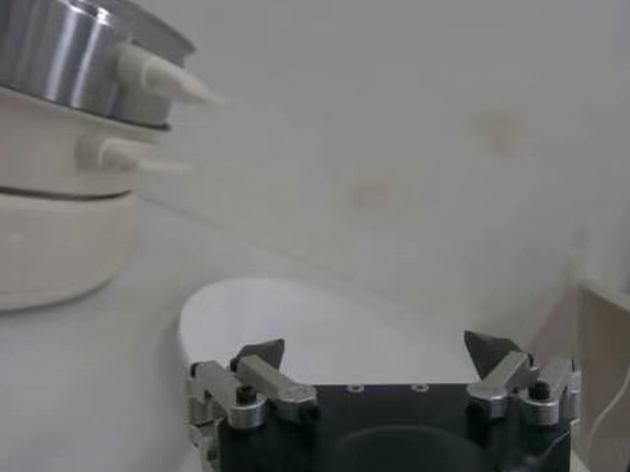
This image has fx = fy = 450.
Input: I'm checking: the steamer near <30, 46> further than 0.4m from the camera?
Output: no
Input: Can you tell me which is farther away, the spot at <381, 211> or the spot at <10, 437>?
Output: spot at <381, 211>
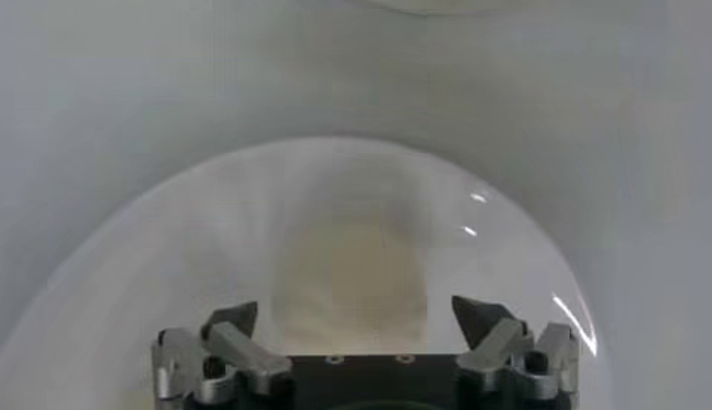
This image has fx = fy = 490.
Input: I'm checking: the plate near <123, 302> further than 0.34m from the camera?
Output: no
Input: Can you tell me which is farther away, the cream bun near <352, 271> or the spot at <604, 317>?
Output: spot at <604, 317>
